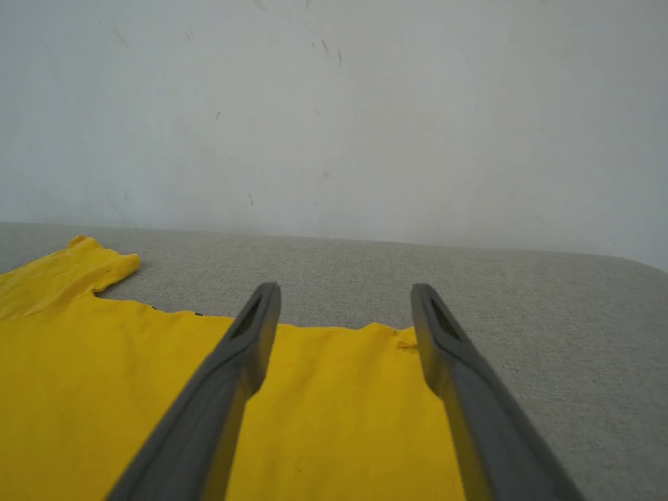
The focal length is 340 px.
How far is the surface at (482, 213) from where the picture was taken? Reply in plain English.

I'd say 19.5 in.

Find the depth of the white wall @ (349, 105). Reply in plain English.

18.6 in from the camera.

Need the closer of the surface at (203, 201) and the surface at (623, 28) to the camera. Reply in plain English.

Should be the surface at (623, 28).

